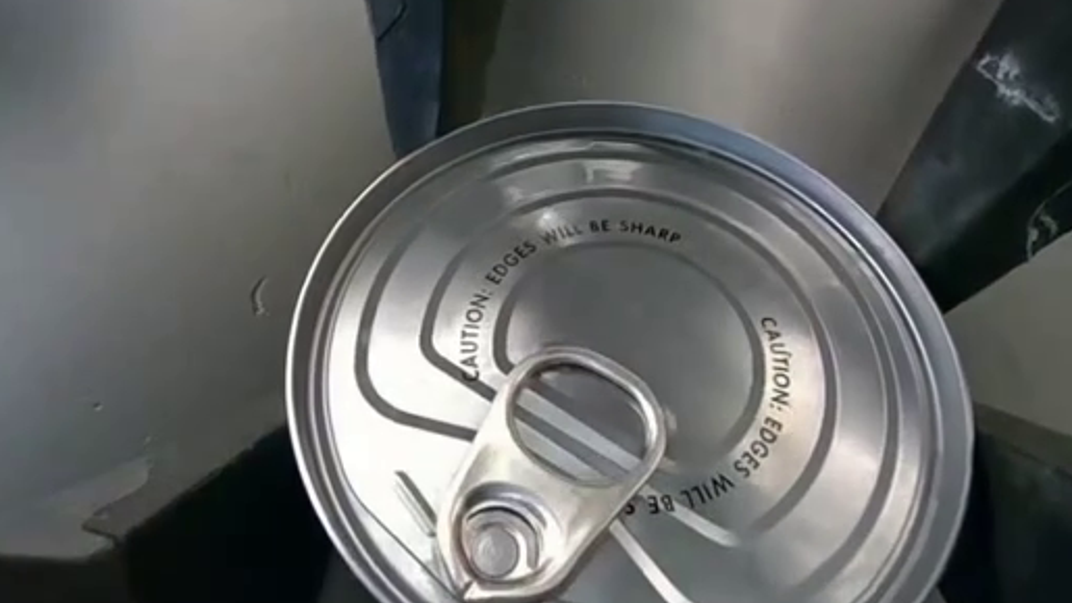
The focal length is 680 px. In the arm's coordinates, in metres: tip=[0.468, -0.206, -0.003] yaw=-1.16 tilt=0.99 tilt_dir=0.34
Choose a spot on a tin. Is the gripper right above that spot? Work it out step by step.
Tin: at (633, 431)
Going straight down, the gripper lands at: (611, 400)
Offset right in the image ~ -0.004 m
Offset up in the image ~ -0.018 m
Image right, in the arm's axes = (cos(yaw), sin(yaw)) = (cos(-1.16), sin(-1.16)) = (0.399, -0.917)
Image up, in the arm's axes = (-sin(yaw), cos(yaw)) = (0.917, 0.399)
Move = offset right * image right + offset up * image up = -0.004 * (0.399, -0.917) + (-0.018) * (0.917, 0.399) = (-0.018, -0.004) m
Goal = tip + move = (0.468, -0.206) + (-0.018, -0.004) = (0.450, -0.210) m
Distance to move = sqrt((-0.018)**2 + (-0.004)**2) = 0.018 m
Lined up (within 0.02 m)? 0.018 < 0.02, so yes
